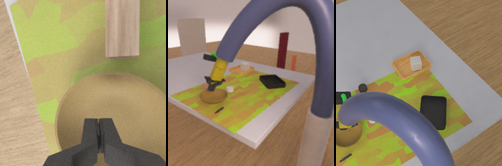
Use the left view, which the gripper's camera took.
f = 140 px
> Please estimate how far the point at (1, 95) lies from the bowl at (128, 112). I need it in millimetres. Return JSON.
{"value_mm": 1209}
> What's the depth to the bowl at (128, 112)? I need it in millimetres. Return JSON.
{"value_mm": 143}
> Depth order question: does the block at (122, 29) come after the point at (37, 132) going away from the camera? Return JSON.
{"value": false}
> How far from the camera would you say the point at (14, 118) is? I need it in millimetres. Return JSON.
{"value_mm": 1100}
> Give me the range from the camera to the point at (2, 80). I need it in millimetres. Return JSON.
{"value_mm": 1113}
